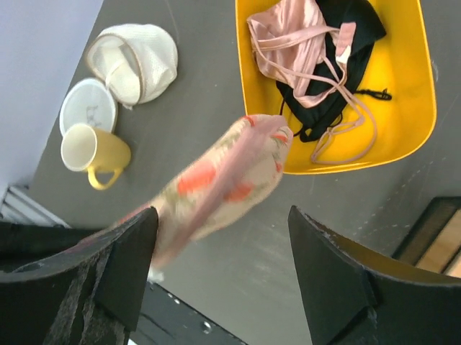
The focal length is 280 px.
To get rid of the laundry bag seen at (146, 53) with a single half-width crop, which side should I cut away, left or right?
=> Left.
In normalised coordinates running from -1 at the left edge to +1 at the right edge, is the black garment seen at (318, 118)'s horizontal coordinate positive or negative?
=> Positive.
